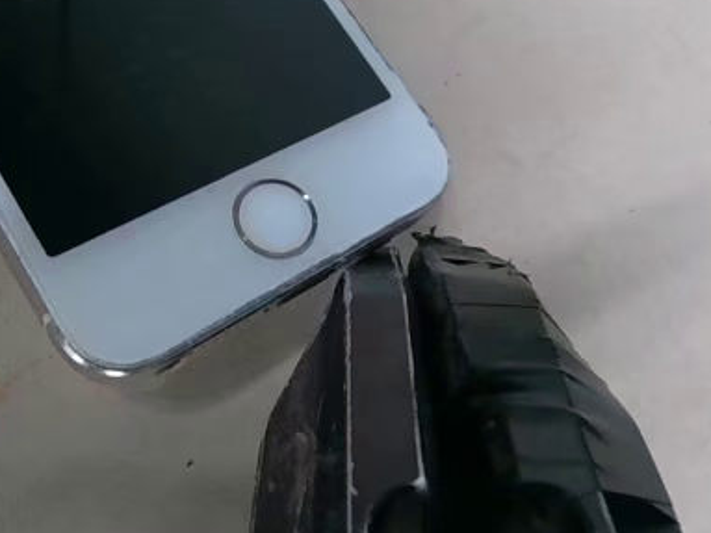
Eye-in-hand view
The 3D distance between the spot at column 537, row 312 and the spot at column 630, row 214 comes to 70 millimetres.
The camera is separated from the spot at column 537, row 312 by 75 millimetres.
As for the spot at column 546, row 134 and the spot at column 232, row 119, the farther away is the spot at column 546, row 134.
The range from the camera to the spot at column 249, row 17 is 100 millimetres.
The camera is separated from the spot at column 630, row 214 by 135 millimetres.
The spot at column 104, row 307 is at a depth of 87 millimetres.
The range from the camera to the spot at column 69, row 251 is 87 millimetres.
